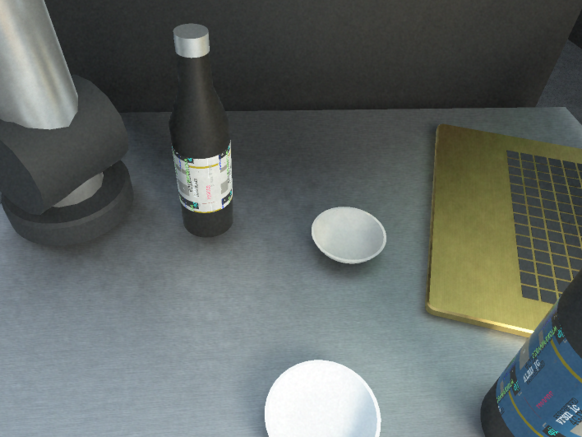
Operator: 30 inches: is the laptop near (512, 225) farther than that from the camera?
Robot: no
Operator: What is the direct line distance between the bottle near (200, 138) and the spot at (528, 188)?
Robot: 17.0 inches
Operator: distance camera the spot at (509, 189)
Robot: 24.9 inches
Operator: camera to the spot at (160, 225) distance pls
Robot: 22.4 inches
